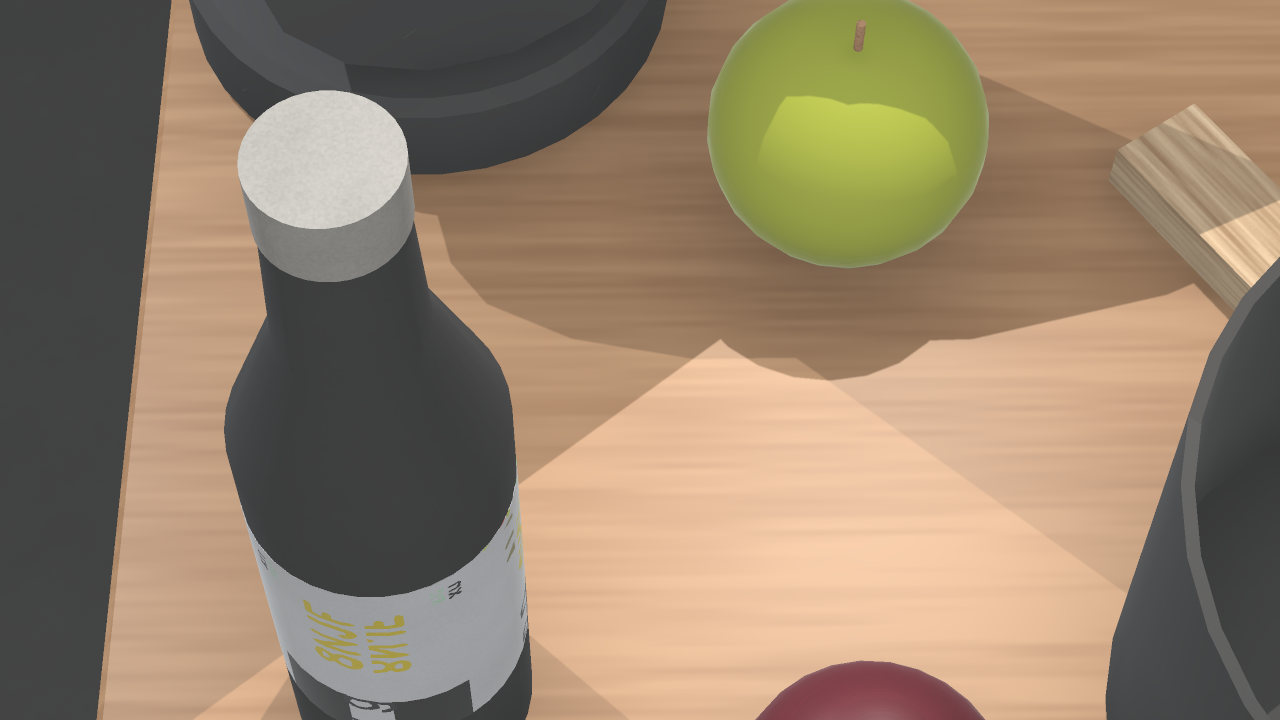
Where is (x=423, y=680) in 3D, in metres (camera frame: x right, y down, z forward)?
(-0.049, 0.072, 0.561)

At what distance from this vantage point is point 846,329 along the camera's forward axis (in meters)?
0.691

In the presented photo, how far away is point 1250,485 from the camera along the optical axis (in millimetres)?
662

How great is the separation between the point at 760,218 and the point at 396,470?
20.5 cm

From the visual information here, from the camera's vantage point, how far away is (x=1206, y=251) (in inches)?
27.24

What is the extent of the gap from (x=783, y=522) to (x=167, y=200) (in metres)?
0.202

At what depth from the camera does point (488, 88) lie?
690 mm

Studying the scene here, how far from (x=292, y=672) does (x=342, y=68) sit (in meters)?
0.188

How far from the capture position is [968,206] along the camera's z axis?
71.3cm

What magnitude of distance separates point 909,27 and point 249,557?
0.735ft

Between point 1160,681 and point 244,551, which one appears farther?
point 244,551

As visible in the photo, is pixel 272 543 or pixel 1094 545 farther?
pixel 1094 545

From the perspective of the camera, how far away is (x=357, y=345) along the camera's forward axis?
1.519ft

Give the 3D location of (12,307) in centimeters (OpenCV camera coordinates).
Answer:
(-40.3, -3.4, 159.6)

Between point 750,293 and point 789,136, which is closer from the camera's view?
point 789,136

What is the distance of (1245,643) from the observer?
639 millimetres

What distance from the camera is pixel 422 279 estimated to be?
18.43 inches
